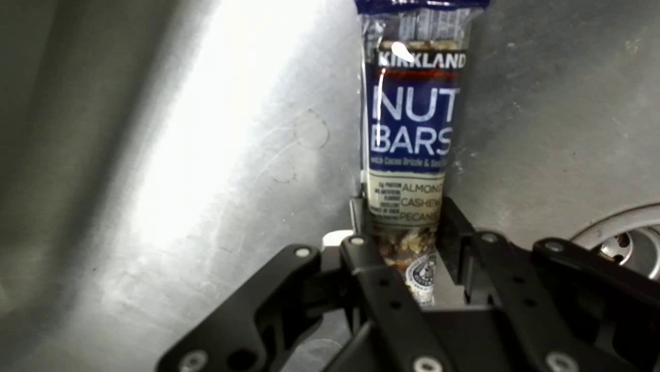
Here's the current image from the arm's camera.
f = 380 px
Distance of the snack bar at (410,119) from the lens?

Roughly 0.139 m from the viewpoint.

farther from camera: the surface at (543,72) than the surface at (219,284)? Reply YES or NO.

NO.

The drain at (639,243) closer than 0.1 m to the lens? Reply YES or NO.

NO.

Work out which of the surface at (170,196) and the surface at (512,259) is closer to the camera.

That's the surface at (512,259).

the surface at (532,27) further than 0.08 m from cam
Reply YES or NO.

YES.

